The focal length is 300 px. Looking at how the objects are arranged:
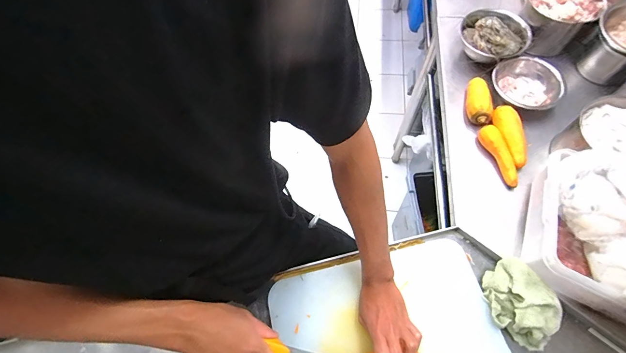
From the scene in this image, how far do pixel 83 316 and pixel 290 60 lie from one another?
35.8cm

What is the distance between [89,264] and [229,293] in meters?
0.233

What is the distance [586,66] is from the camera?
2.616 feet

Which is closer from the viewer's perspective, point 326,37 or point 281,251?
point 326,37

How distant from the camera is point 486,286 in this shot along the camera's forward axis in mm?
567

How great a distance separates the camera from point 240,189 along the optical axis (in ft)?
1.188

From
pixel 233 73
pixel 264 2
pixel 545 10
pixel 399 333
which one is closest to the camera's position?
pixel 264 2

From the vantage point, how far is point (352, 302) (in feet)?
1.882

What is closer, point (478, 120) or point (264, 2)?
point (264, 2)

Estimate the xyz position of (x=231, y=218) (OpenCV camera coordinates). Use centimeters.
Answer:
(-10.5, 5.4, 39.1)

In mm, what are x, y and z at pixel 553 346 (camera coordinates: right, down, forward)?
(434, 306, 551)

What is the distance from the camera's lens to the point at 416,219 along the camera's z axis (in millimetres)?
1012

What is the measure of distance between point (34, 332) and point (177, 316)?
141 millimetres

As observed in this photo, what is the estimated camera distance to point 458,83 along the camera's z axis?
0.831 m

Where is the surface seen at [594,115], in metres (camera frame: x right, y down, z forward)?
(0.593, -0.128, 0.645)

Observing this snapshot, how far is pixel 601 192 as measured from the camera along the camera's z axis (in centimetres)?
49.7

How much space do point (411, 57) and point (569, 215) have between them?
1.899 meters

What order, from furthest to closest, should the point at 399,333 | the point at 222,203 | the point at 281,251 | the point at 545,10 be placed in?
1. the point at 545,10
2. the point at 281,251
3. the point at 399,333
4. the point at 222,203

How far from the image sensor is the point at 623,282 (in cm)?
47.5

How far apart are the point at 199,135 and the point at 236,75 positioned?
0.200 feet

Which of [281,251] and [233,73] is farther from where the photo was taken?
[281,251]

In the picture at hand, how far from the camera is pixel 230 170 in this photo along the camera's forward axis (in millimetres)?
320

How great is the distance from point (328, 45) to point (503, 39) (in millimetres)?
773
